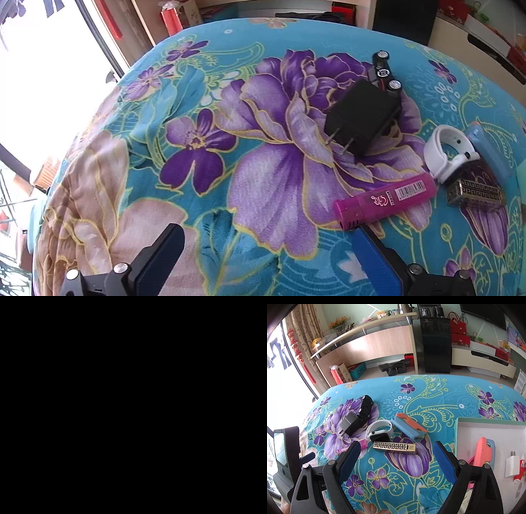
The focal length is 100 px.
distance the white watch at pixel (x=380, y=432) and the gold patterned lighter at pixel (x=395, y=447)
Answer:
39 millimetres.
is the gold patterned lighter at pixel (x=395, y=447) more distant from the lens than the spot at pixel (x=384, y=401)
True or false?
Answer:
False.
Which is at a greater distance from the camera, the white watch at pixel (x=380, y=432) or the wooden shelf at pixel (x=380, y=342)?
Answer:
The wooden shelf.
